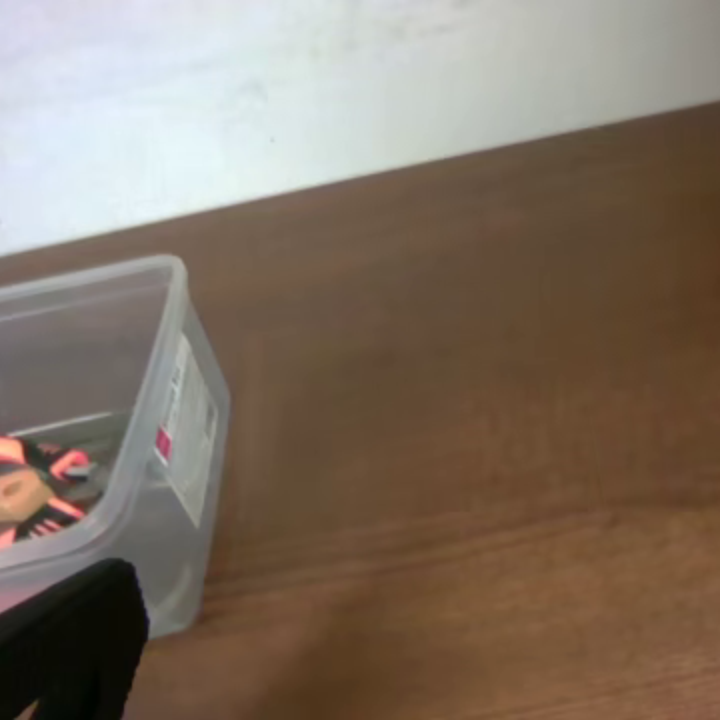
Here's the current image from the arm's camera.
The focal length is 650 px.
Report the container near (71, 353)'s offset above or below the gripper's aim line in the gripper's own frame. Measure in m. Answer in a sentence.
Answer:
The TCP, moving up or down in gripper coordinates to center on the container near (71, 353), needs to go 0.092 meters down.
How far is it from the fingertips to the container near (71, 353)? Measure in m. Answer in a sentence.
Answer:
The distance separating the container from the fingertips is 0.390 meters.
